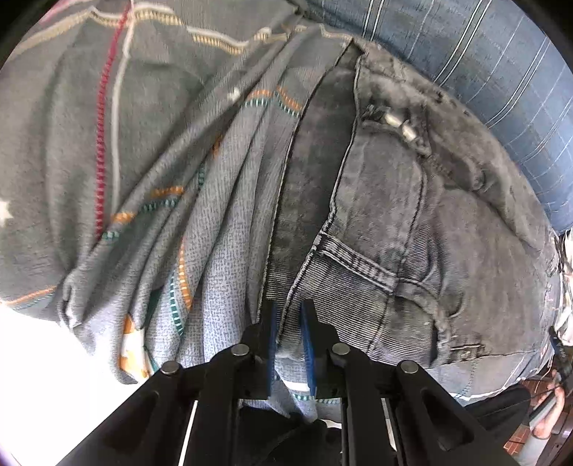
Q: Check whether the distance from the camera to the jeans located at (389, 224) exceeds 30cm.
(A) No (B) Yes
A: (A) No
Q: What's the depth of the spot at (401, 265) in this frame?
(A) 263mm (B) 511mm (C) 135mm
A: (C) 135mm
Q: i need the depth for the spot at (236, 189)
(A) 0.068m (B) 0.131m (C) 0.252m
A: (B) 0.131m
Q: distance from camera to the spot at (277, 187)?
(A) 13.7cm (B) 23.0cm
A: (A) 13.7cm
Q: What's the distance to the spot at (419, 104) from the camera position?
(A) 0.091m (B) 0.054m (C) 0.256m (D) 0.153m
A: (D) 0.153m
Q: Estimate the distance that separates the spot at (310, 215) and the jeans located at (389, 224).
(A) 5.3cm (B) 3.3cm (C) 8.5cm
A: (A) 5.3cm
